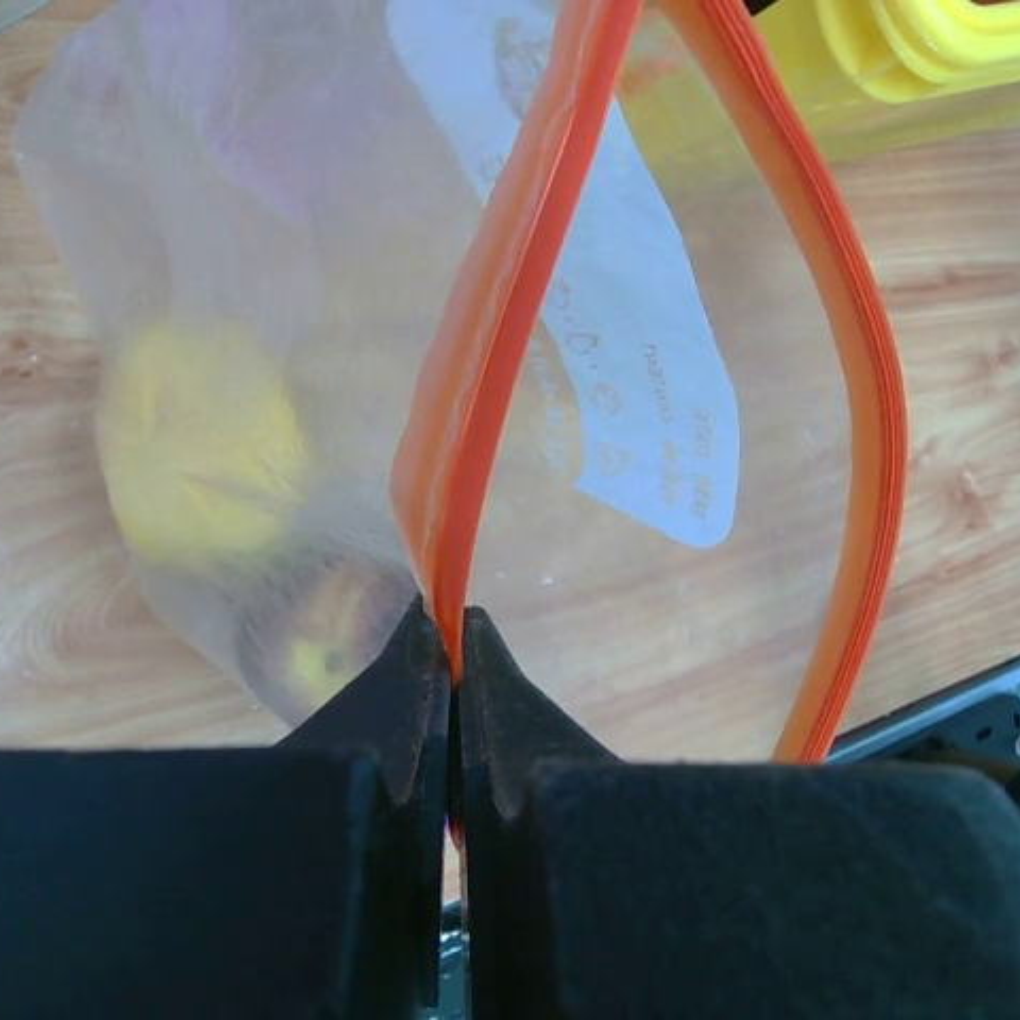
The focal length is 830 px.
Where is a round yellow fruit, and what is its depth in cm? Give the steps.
Pixel: (200, 436)
Edges: (170, 323), (229, 560)
Apparent span = sqrt((229 - 170)^2 + (560 - 323)^2) = 244 px
Real span: about 9.6 cm
Depth = focal length * real span / apparent span = 830 * 9.6 / 244 = 32.7 cm
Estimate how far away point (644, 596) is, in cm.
43.3
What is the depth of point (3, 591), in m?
0.312
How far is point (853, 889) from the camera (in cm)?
3.1
